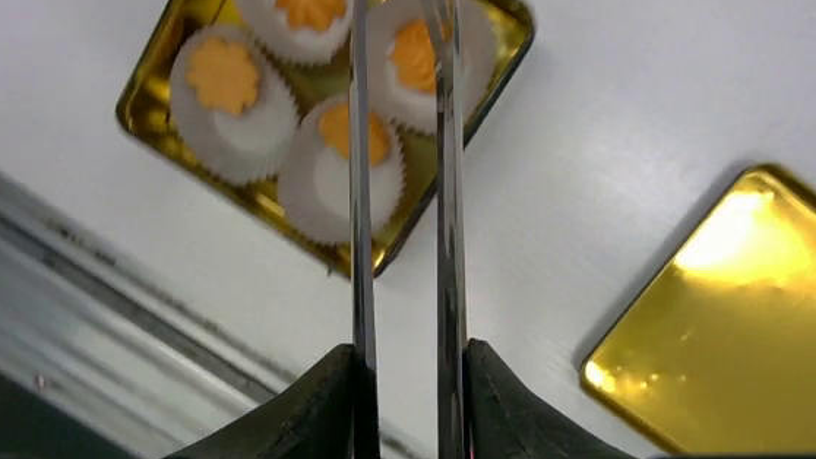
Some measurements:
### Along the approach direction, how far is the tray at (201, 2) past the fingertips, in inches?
~9.6 inches

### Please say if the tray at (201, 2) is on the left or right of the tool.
left

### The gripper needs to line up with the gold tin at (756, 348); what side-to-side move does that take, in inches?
right by 8.1 inches

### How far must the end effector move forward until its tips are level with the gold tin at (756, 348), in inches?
~4.4 inches

